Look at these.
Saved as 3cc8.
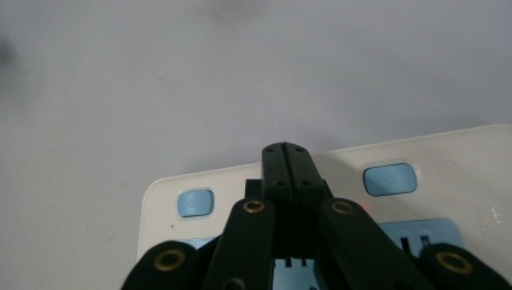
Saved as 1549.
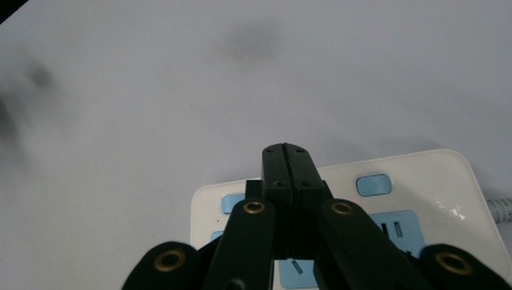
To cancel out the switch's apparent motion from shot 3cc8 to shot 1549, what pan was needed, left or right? Right
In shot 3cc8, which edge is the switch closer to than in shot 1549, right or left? Left
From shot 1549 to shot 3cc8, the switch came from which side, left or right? Right
